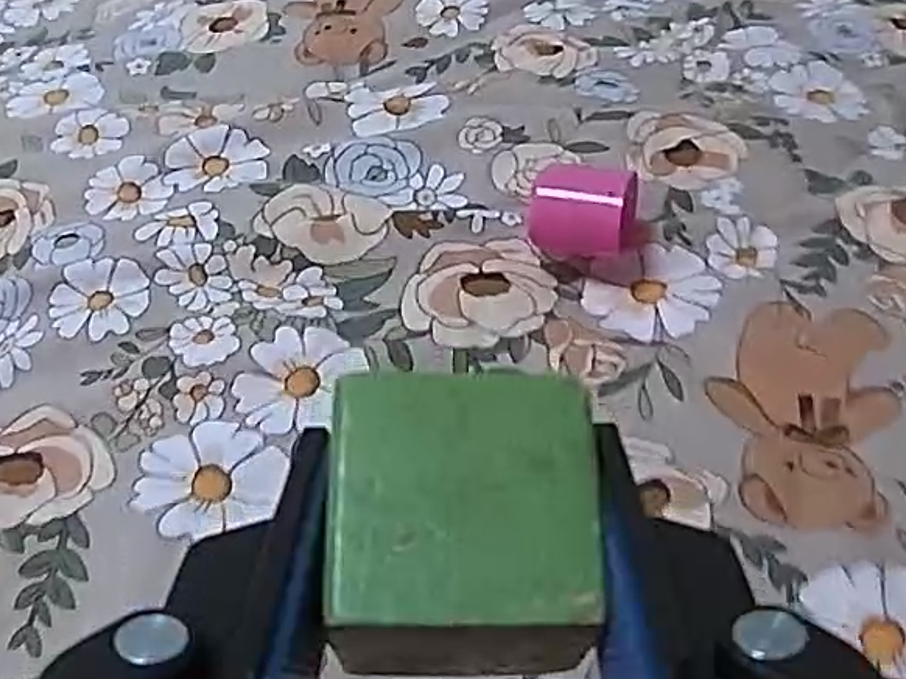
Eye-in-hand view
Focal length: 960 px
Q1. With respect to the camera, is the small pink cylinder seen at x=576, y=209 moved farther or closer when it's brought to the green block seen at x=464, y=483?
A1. Closer.

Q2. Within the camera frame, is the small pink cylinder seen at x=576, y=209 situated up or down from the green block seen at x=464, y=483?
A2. Up.

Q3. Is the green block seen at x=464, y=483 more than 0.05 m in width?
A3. No.

